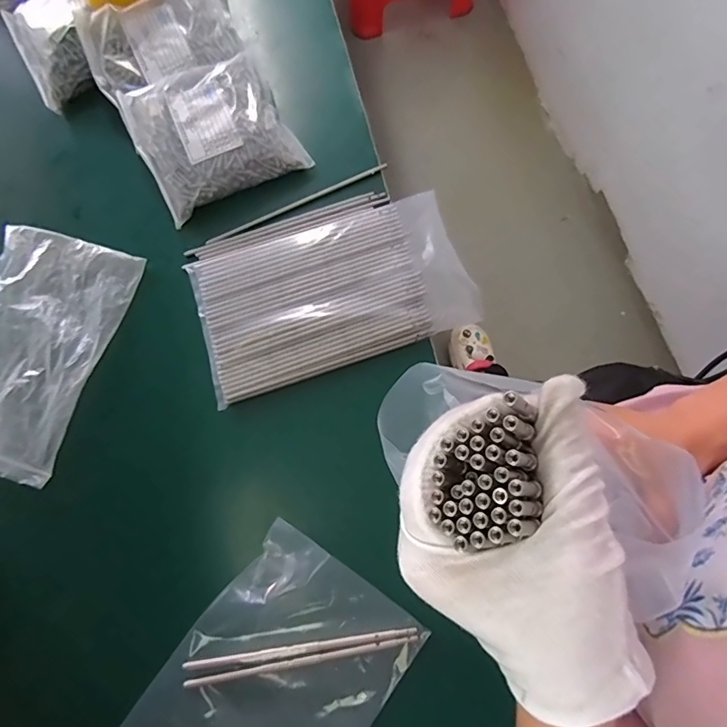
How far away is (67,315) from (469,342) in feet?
2.836

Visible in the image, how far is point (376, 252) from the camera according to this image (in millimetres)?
565

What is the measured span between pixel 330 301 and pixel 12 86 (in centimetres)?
71.3

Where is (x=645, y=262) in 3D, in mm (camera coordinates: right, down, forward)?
(678, -243, 1135)

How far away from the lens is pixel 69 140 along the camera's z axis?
655 millimetres

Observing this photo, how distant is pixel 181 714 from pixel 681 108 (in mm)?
1254

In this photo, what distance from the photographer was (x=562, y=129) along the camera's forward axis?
132.7 centimetres

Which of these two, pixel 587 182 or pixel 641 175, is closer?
pixel 641 175

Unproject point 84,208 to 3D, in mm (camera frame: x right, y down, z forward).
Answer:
(-375, -208, 634)

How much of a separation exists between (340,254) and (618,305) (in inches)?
40.52

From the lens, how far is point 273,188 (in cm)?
61.5

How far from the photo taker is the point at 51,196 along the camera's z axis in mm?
630

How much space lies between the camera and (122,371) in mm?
577

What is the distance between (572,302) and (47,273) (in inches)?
49.80

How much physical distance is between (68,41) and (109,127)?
104 millimetres

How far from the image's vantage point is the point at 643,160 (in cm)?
103.9

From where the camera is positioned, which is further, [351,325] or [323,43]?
[323,43]

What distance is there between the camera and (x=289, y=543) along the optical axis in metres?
0.501

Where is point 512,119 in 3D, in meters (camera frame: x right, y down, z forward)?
(0.491, -0.803, 1.556)

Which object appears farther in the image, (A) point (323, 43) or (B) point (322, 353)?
(A) point (323, 43)

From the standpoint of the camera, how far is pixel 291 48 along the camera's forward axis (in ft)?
2.132

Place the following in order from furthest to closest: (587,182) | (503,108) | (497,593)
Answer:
(503,108) → (587,182) → (497,593)

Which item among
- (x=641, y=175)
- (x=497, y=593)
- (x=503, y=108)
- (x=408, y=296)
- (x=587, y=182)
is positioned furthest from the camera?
(x=503, y=108)
